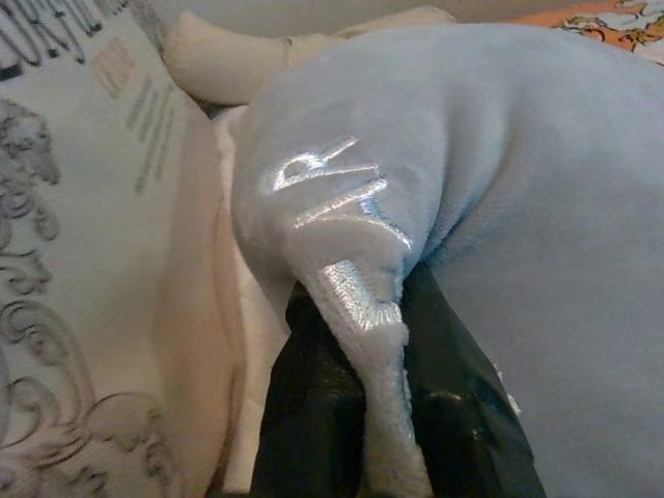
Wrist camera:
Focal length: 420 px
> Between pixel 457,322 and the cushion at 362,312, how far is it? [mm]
It comes to 17 millimeters.
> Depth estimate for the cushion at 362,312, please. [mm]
62 millimeters, roughly.
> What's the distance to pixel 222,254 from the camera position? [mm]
Around 480 millimeters.
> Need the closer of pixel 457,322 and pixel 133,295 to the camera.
That would be pixel 457,322.
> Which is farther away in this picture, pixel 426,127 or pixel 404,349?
Probably pixel 426,127.
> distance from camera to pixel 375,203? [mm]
About 79 millimeters from the camera.
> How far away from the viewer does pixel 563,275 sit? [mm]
Pixel 563,275 sits about 100 millimeters away.
